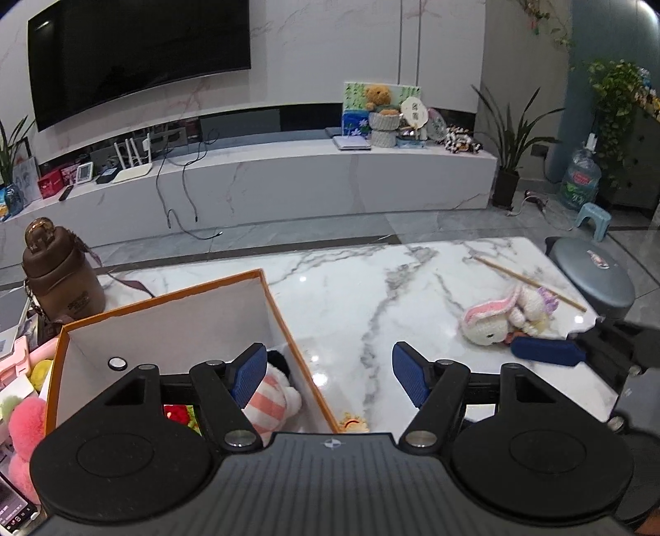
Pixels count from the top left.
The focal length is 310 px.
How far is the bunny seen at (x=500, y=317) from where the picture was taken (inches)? 12.2 inches
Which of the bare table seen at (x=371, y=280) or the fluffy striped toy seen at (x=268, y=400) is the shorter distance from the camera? the fluffy striped toy
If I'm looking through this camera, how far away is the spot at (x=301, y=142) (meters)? 1.371 meters
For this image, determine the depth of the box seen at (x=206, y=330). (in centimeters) 28.4 centimeters
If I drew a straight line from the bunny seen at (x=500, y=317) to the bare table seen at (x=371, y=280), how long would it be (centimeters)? 19.3 centimeters
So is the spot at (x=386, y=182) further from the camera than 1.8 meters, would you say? no
